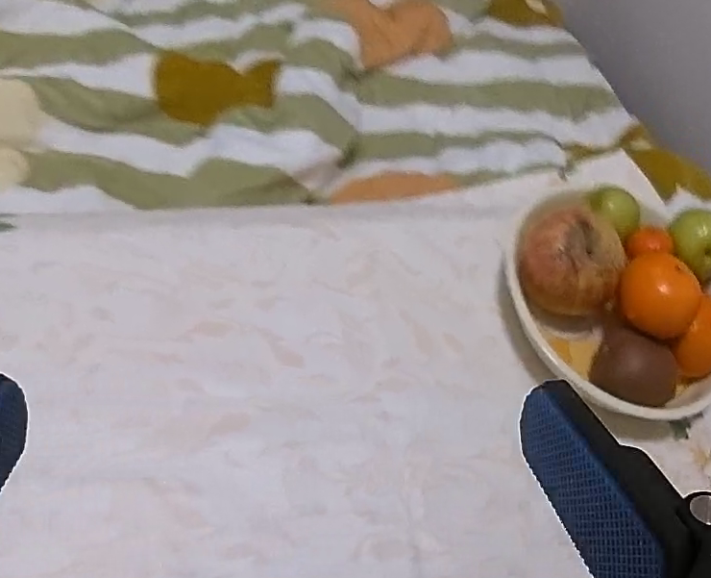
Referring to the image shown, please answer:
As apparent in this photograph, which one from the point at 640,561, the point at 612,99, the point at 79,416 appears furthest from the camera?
the point at 612,99

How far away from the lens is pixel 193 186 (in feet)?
1.984

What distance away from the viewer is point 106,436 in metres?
0.299

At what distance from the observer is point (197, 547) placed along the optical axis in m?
0.276

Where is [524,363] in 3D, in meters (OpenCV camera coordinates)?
(0.111, 0.050, 0.378)

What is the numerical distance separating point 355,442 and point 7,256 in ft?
0.847

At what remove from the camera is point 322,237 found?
0.411 m

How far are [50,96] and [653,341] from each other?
720 millimetres

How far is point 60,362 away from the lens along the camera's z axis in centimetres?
31.8

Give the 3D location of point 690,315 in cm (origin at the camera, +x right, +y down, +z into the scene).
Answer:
(21.5, 2.3, 33.6)

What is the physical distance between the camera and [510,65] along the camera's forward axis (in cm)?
91.5

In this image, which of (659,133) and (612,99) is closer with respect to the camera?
(612,99)

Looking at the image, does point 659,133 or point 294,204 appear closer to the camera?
point 294,204

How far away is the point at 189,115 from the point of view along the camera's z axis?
0.713 m

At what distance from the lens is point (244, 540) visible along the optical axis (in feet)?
0.929

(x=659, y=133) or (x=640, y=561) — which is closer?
(x=640, y=561)

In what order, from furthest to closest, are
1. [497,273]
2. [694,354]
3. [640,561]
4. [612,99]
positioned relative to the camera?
[612,99] → [497,273] → [694,354] → [640,561]

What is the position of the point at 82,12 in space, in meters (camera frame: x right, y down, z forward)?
(-0.416, -0.420, 0.769)

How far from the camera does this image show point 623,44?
108.0 cm

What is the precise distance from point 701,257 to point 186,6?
88.2cm

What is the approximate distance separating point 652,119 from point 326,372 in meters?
1.001

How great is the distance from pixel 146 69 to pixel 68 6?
235 mm

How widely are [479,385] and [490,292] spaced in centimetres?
7.4
